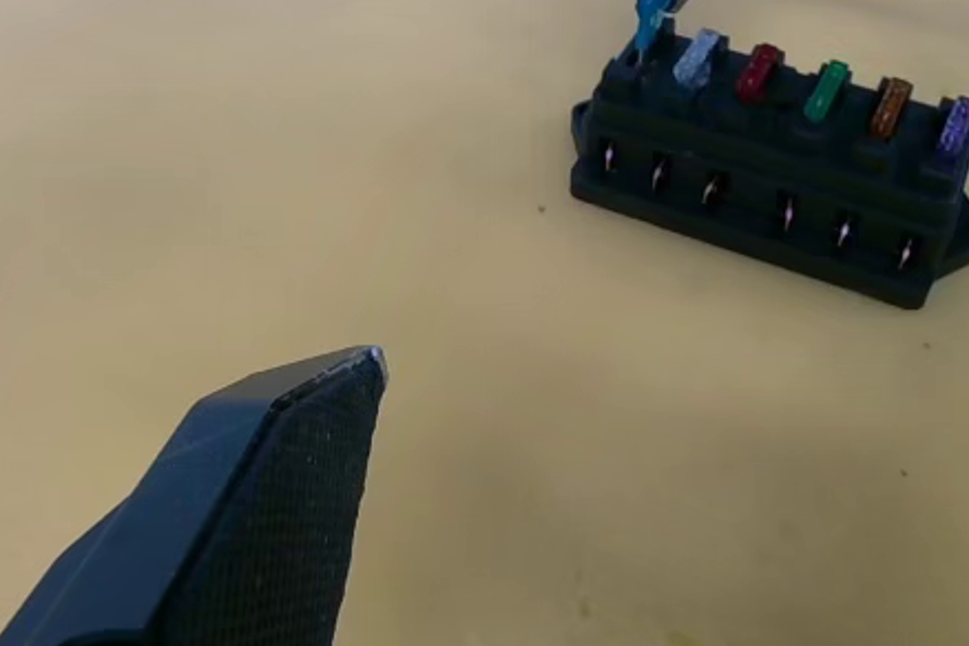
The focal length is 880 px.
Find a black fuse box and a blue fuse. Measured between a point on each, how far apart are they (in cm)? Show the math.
Black fuse box: pixel (828, 200), depth ≈ 21.0 cm
Blue fuse: pixel (695, 67), depth ≈ 21.4 cm
Offset across the image ≈ 4.5 cm
Depth offset = 21.4 - 21.0 = 0.4 cm
Total distance = √(offset across the image² + depth offset²) = √(4.5² + 0.4²) = 4.5 cm
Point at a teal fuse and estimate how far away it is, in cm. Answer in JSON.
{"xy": [832, 76], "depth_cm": 20.9}
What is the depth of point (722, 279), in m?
0.220
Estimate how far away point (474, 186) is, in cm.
23.3
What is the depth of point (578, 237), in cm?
22.5
